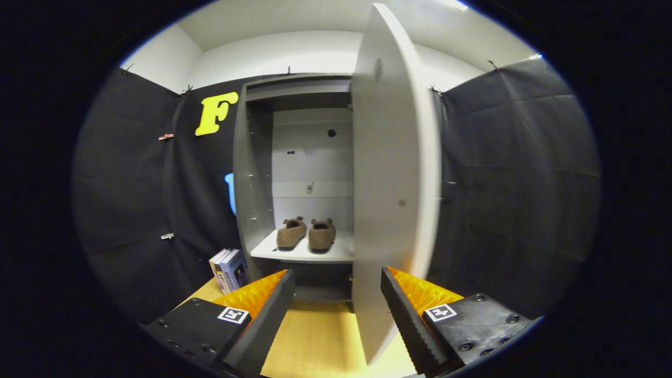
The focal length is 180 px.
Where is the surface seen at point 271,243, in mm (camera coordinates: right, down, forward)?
(-229, 220, 594)

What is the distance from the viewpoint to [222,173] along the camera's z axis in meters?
0.788

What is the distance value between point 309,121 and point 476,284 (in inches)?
51.46

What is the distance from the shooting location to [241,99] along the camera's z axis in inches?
17.21

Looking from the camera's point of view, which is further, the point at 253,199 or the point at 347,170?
the point at 347,170

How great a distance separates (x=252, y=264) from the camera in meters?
0.509

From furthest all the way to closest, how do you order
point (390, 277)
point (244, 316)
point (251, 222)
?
point (251, 222) > point (390, 277) > point (244, 316)

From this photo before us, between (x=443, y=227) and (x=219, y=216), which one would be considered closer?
(x=219, y=216)

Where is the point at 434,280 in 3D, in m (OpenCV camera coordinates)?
(0.702, 0.750, 1.018)

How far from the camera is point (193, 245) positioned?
743mm

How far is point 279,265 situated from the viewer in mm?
737

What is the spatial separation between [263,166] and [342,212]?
39.2 centimetres

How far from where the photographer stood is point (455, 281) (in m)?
0.829

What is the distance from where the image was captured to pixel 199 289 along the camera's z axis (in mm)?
564

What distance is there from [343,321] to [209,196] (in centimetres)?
89.0

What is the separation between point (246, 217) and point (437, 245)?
45.78 inches

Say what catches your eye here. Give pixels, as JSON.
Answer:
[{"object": "pale yellow wooden floor", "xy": [317, 343]}]

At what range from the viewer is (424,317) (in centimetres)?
6.3
